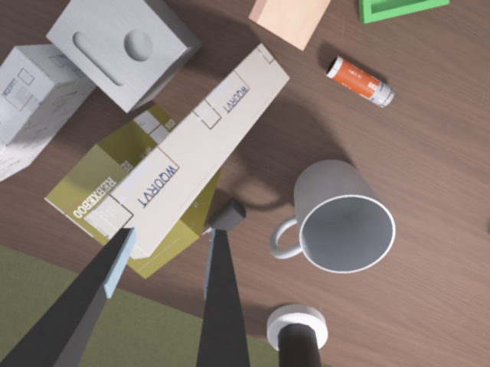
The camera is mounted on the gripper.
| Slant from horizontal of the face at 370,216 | 88 deg |
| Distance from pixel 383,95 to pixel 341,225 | 0.160m |
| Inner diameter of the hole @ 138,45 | 0.025m |
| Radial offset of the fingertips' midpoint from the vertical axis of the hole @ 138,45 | 0.105m |
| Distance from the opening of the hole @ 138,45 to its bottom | 0.009m |
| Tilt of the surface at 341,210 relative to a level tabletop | 0 deg |
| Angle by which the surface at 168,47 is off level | 0 deg |
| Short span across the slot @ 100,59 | 0.014m |
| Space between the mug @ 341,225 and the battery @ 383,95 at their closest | 0.072m |
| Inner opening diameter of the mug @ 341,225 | 0.087m |
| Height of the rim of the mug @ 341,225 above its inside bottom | 0.090m |
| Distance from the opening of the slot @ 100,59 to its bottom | 0.004m |
